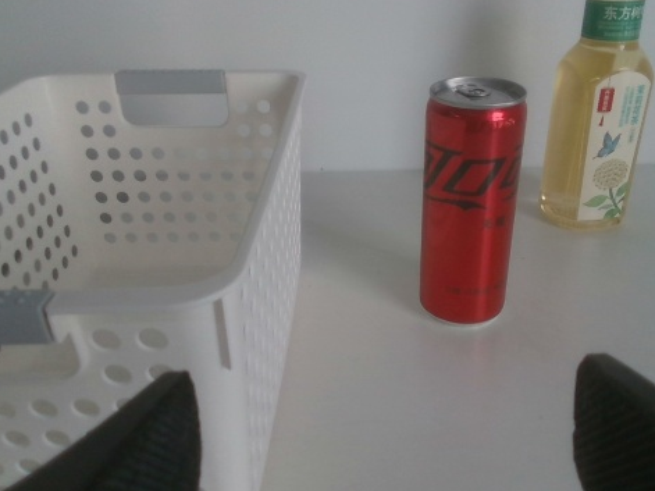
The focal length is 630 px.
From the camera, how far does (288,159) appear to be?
1.112 feet

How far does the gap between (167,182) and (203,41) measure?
0.18 m

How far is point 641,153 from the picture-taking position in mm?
611

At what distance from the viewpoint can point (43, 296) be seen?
20.1 centimetres

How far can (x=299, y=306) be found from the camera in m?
0.42

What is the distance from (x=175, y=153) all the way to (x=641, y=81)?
33.3cm

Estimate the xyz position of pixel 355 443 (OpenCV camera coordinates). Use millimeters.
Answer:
(14, 99, 317)

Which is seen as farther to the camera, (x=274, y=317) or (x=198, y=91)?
(x=198, y=91)

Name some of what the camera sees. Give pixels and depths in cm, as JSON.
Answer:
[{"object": "can", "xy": [473, 198], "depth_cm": 34.4}]

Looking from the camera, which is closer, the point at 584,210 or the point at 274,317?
the point at 274,317

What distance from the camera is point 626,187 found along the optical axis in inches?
19.16

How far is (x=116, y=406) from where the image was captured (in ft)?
0.73

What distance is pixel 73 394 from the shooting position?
8.59 inches

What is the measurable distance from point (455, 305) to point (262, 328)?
0.16 m

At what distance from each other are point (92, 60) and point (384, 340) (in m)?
0.38

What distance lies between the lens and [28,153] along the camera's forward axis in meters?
0.41

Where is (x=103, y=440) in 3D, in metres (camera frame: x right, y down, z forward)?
(-0.032, 0.028, 0.092)

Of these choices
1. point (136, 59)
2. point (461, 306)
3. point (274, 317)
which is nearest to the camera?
point (274, 317)
